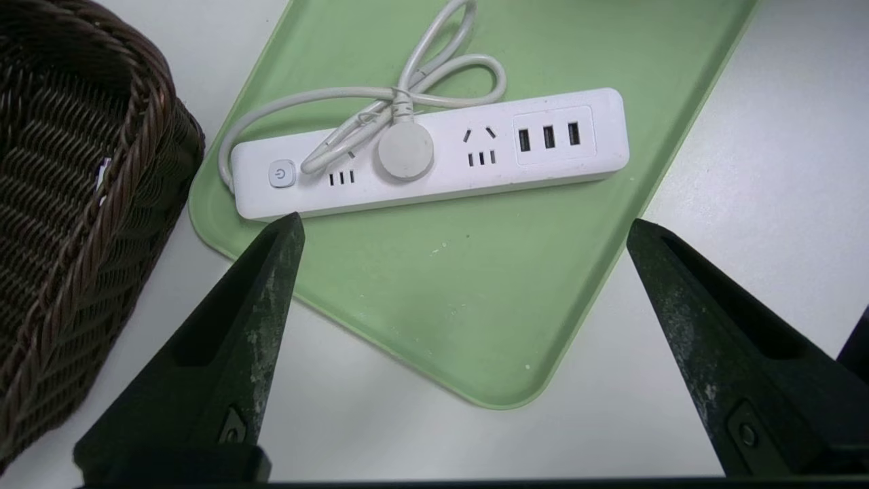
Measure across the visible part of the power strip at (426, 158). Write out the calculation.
True size ≈ 23.7 cm
Edges: (234, 185), (626, 130)
Size in the image = √((626 - 234)² + (185 - 130)²) = 396 px
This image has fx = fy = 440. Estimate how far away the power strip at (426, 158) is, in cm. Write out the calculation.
Depth = focal length · true size / size in the image = 440 · 23.7 / 396 = 26.3 cm
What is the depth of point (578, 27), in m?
0.284
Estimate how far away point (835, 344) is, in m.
0.260
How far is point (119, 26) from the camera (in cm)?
20.6
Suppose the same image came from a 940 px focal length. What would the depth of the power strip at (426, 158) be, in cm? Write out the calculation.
Depth = focal length · true size / size in the image = 940 · 23.7 / 396 = 56.3 cm
